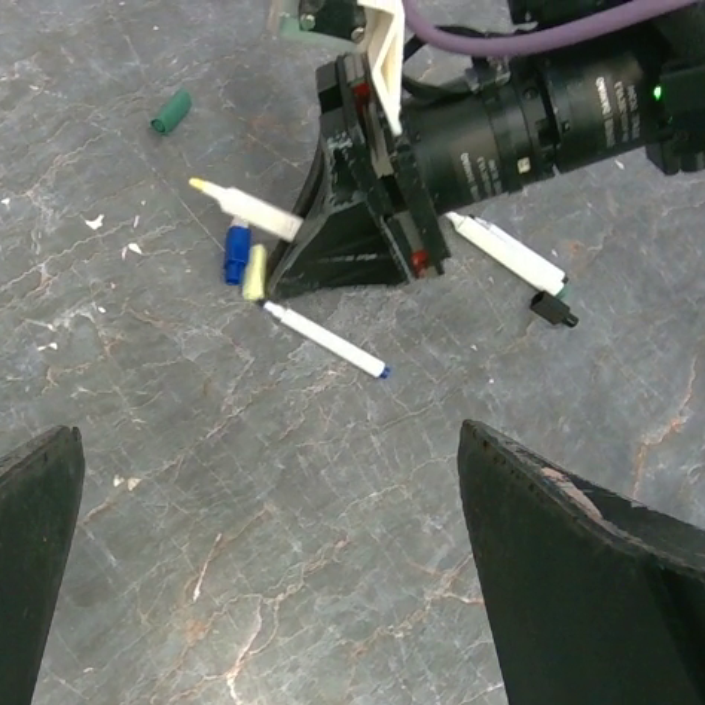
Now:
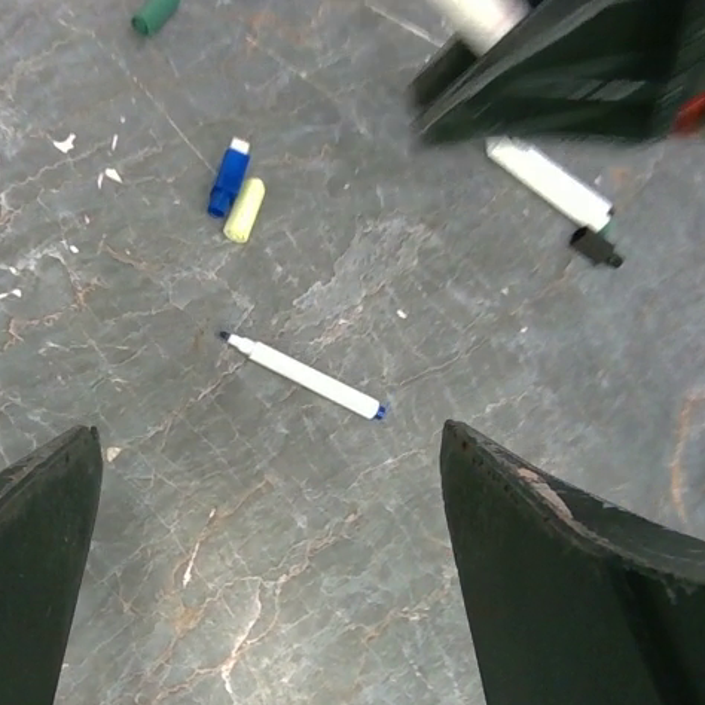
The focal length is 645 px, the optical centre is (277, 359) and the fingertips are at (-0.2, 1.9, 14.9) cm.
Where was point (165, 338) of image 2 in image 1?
[178, 385]
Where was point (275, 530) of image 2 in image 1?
[274, 553]
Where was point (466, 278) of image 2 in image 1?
[439, 336]
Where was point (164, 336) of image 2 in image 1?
[177, 384]
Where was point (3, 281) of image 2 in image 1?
[42, 336]
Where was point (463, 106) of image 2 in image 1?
[428, 192]
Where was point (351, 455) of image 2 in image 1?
[340, 489]
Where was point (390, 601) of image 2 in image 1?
[377, 619]
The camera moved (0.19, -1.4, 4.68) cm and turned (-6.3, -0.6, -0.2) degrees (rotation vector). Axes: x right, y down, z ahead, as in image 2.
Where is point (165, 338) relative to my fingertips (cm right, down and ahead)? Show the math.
Match in image 1: (178, 385)
Lens distortion: small
Without the rotation = (178, 385) rotated by (6.3, 0.6, 0.2) degrees = (185, 314)
Shift in y = 314 - 338 = -24 px
Pixels from centre = 314 - 359 = -45 px
Depth = (focal length · move down - pixels from centre · move ahead) / shift = (645 · (-1.4) - (-45) · 4.68) / (-24) = (-903 - (-210.6)) / (-24) = -692.4 / (-24) = 28.8 cm
Right of the camera = (x - centre x) · depth / focal length = (165 - 277) · 28.8 / 645 = -5.0 cm
Down from the camera = (y - centre y) · depth / focal length = (338 - 359) · 28.8 / 645 = -0.9 cm
From the fingertips = (right, down, depth) - fingertips = (-5.0, -0.9, 28.8) - (-0.2, 1.9, 14.9) = (-4.8, -2.8, 13.9) cm
Between the fingers? no
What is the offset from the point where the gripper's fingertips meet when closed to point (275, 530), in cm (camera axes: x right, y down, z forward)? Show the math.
Match in image 1: (274, 553)
Lens distortion: small
Without the rotation = (274, 553) rotated by (6.3, 0.6, 0.2) degrees = (280, 478)
Shift in y = 478 - 530 = -52 px
Pixels from centre = 478 - 359 = 119 px
Depth = (focal length · move down - pixels from centre · move ahead) / shift = (645 · (-1.4) - 119 · 4.68) / (-52) = (-903 - 556.92) / (-52) = -1459.92 / (-52) = 28.1 cm
Right of the camera = (x - centre x) · depth / focal length = (275 - 277) · 28.1 / 645 = -0.1 cm
Down from the camera = (y - centre y) · depth / focal length = (530 - 359) · 28.1 / 645 = 7.4 cm
From the fingertips = (right, down, depth) - fingertips = (-0.1, 7.4, 28.1) - (-0.2, 1.9, 14.9) = (0.1, 5.5, 13.2) cm
Between the fingers? no
